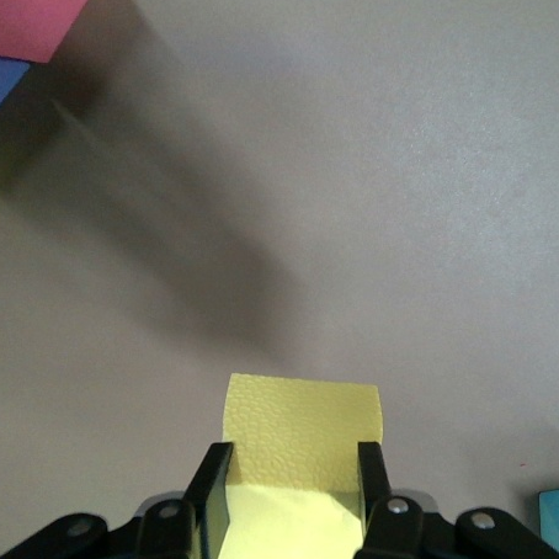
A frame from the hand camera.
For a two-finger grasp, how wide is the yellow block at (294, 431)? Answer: About 53 millimeters.
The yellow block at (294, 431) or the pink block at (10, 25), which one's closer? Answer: The yellow block.
